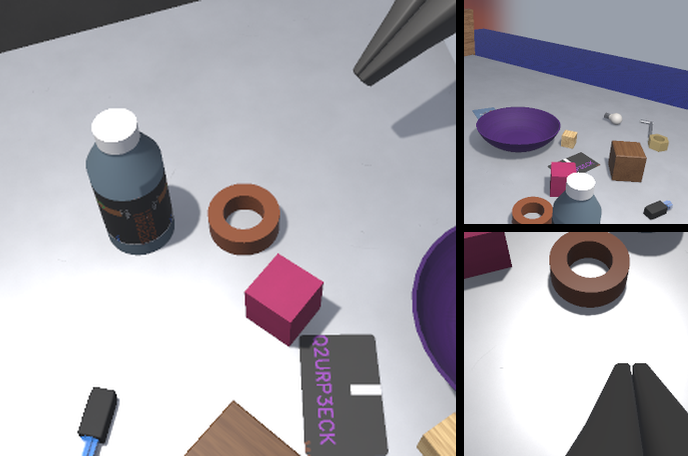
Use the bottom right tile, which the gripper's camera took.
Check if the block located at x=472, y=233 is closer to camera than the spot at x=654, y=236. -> Yep.
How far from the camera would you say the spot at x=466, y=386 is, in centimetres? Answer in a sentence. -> The spot at x=466, y=386 is at a depth of 25.4 centimetres.
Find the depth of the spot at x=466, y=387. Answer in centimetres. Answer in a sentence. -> From where the picture was taken, the spot at x=466, y=387 is about 25.4 centimetres away.
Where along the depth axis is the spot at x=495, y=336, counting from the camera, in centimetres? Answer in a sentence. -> The z-distance from the camera to the spot at x=495, y=336 is 27.0 centimetres.
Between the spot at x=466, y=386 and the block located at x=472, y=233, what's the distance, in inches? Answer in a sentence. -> The estimated distance from the block located at x=472, y=233 to the spot at x=466, y=386 is 3.8 inches.
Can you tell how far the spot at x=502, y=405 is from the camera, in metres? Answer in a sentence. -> From the viewpoint of this photo, the spot at x=502, y=405 is 0.248 metres away.
